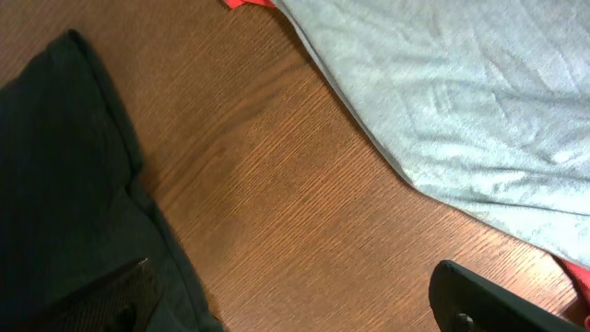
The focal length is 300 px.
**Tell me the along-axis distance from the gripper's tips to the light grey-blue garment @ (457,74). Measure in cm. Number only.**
14.3

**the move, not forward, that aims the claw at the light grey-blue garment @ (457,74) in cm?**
right by 11.4; up by 4.3

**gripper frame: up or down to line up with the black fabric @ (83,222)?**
down

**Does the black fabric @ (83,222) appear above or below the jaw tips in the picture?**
above

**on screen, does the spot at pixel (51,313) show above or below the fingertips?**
below

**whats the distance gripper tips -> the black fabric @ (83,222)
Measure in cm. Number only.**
24.4

